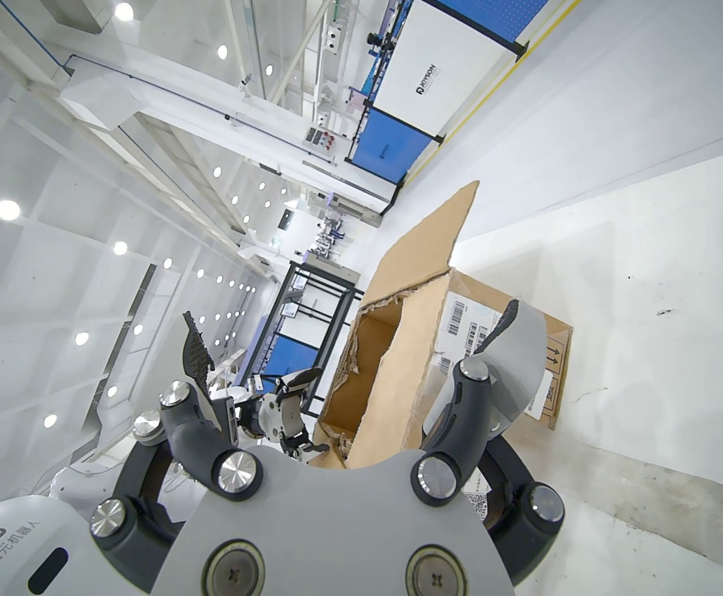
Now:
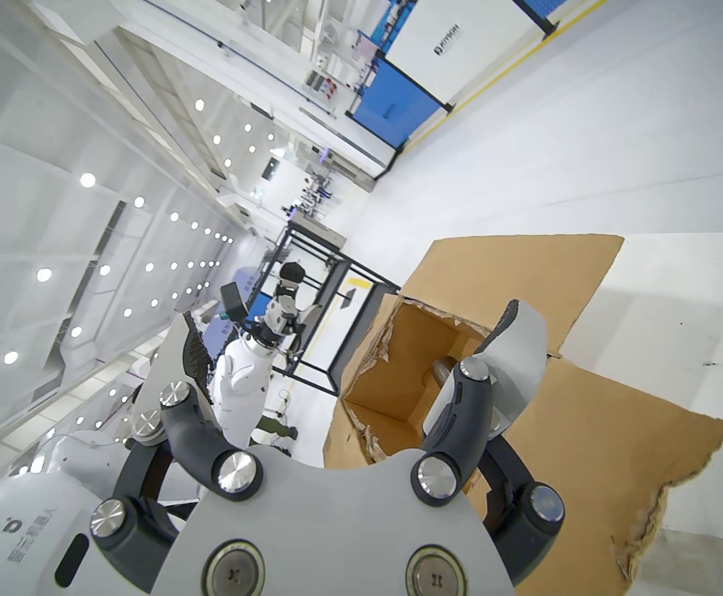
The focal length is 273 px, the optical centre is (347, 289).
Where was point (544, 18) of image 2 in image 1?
[514, 42]
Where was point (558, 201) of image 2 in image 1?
[549, 203]
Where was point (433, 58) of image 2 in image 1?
[416, 98]
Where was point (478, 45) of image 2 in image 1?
[456, 79]
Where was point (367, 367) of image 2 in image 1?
[340, 382]
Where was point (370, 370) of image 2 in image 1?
[342, 386]
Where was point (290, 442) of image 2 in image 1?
hidden
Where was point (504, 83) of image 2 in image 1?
[486, 107]
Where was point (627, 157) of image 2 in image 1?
[608, 148]
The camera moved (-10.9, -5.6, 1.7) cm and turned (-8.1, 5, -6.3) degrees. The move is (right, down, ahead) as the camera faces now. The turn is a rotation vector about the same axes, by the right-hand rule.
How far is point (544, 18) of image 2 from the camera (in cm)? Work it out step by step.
Same point in image 1: (514, 42)
Lens distortion: too large to triangulate
Depth by eye ≈ 190.3 cm
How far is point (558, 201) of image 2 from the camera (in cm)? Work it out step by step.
Same point in image 1: (549, 203)
Lens distortion: too large to triangulate
Depth by eye ≈ 125.1 cm
